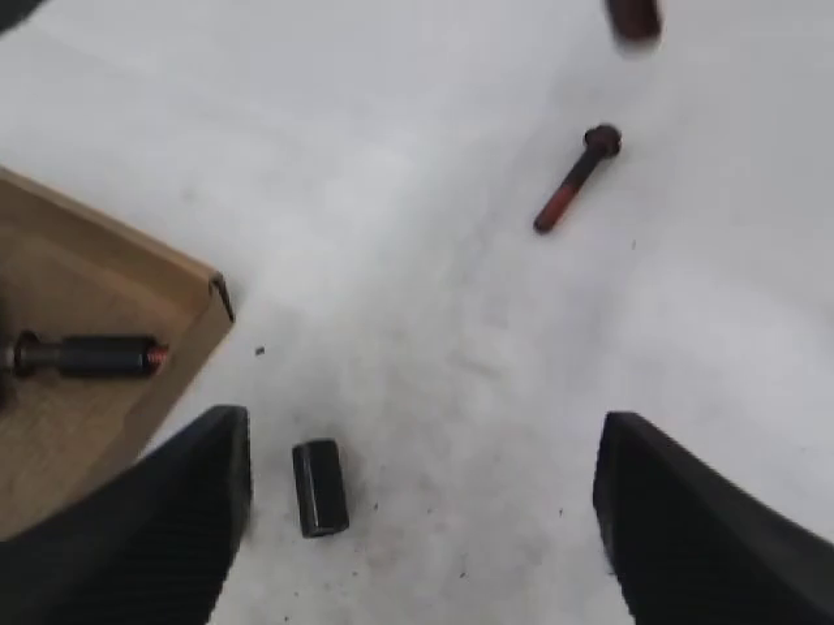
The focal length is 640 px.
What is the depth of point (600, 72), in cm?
37.2
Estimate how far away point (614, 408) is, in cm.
27.4
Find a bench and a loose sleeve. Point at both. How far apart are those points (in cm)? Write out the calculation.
Bench: at (456, 327), depth ≈ 28.7 cm
Loose sleeve: at (319, 488), depth ≈ 23.2 cm
Offset in the image plane ≈ 7.6 cm
Depth offset = 28.7 − 23.2 = 5.5 cm
Total distance = √(offset in the image plane² + depth offset²) = √(7.6² + 5.5²) = 9.4 cm
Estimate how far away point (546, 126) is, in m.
0.35
